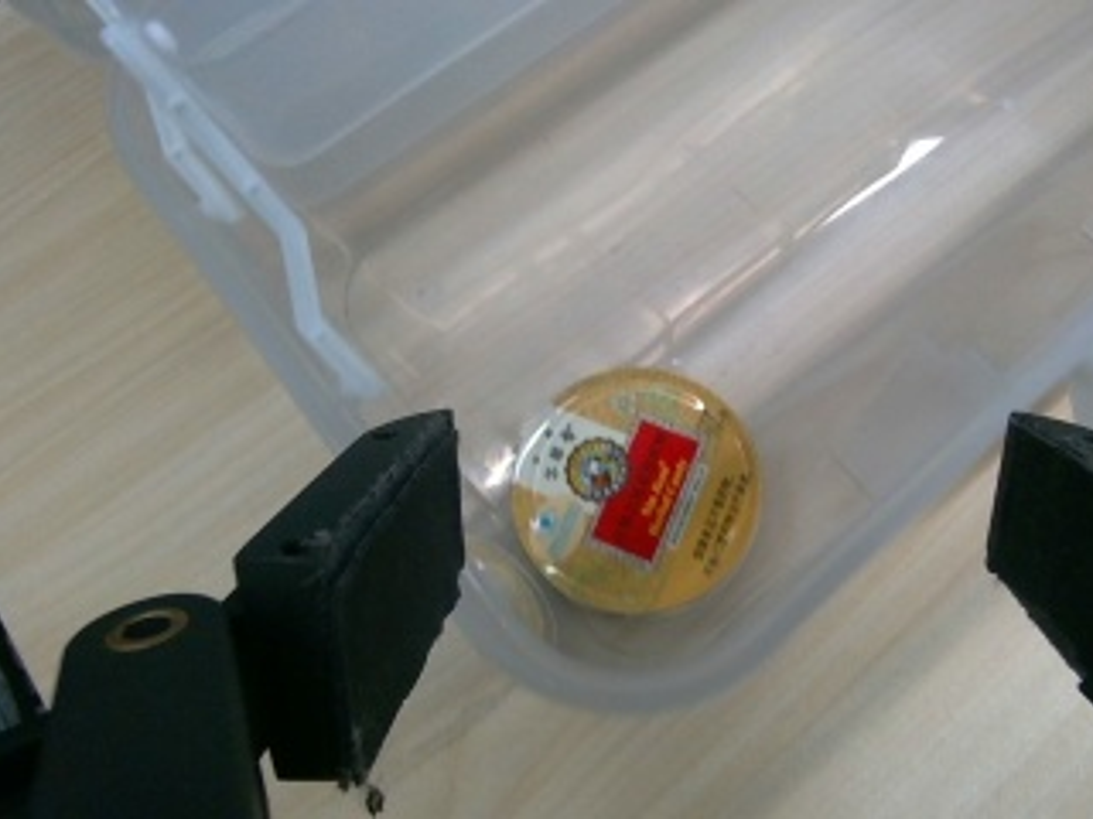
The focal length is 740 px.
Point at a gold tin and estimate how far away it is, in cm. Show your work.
Pixel: (633, 493)
Edge pixels: (514, 491), (759, 491)
Span in the image = 759 - 514 = 245 px
Physical span ~ 6.8 cm
Distance from the camera = focal length * physical span / span in the image = 740 * 6.8 / 245 = 20.5 cm
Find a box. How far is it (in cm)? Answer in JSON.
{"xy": [828, 257], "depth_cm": 25.4}
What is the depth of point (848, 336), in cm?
24.5
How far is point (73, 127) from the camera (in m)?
0.278
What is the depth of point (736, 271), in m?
0.253
